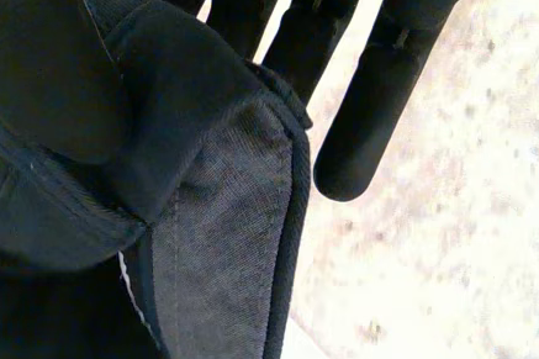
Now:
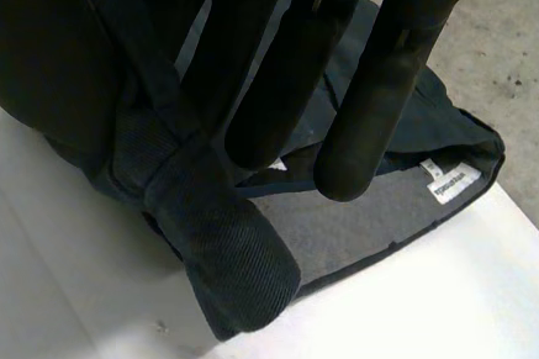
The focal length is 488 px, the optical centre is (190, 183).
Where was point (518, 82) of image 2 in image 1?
[378, 326]
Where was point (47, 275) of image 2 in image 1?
out of view
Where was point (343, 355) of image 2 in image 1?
out of view
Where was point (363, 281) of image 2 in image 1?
out of view
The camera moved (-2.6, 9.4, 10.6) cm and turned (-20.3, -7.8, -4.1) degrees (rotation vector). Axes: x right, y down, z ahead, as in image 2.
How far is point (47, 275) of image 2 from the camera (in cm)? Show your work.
In image 1: out of view, so can't triangulate
Depth by eye ≈ 12.5 cm
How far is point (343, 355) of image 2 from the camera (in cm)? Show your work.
In image 1: out of view, so can't triangulate
Depth by eye ≈ 17.8 cm
